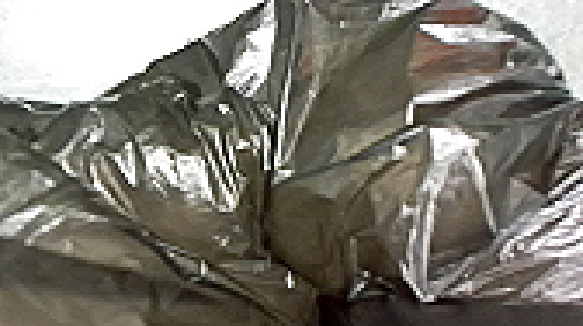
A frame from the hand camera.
The point at [504, 50] is at a depth of 5.1 inches.
From where the picture was taken, the point at [459, 272] is about 5.0 inches away.
Measured in 3D, the distance from the point at [456, 53] to the point at [504, 50] is 0.9 inches.
